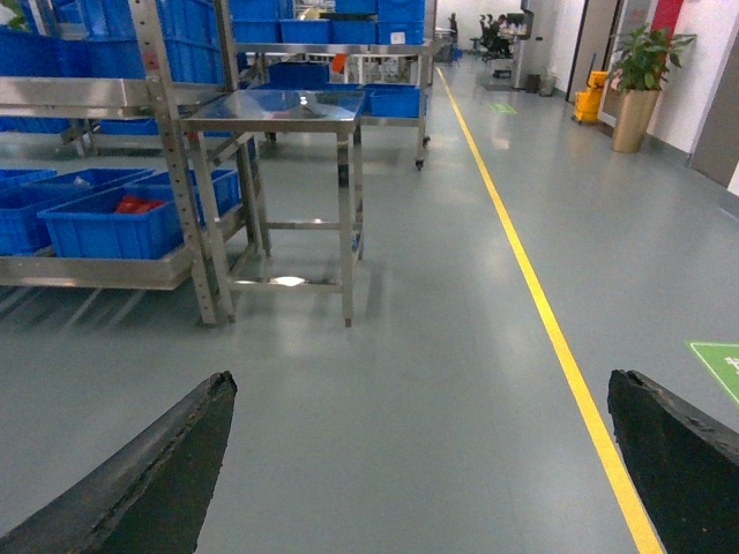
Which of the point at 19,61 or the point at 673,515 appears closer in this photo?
the point at 673,515

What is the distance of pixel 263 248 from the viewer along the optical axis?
7.625ft

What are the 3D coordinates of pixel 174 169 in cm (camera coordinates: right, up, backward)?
(-63.7, 37.6, -146.6)

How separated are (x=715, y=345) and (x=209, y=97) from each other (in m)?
2.122

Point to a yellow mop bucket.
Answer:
(591, 97)

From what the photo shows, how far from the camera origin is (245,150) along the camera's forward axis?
80.34 inches

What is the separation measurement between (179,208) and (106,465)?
1622 mm

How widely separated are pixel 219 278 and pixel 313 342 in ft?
1.387

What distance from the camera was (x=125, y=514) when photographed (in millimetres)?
64

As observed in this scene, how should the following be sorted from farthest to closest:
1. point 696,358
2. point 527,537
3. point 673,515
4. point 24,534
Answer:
point 696,358, point 527,537, point 673,515, point 24,534

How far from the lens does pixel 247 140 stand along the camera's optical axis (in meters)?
2.050

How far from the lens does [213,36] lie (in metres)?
1.882

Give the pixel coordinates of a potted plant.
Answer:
(641, 81)

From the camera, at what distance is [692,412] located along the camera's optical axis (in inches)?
3.49

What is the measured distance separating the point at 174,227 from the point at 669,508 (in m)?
1.767

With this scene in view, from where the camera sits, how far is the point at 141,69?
1.648 meters

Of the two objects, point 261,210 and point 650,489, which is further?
point 261,210

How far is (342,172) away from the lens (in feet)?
4.923

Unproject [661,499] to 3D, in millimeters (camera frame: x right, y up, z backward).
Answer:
(53, -39, -86)
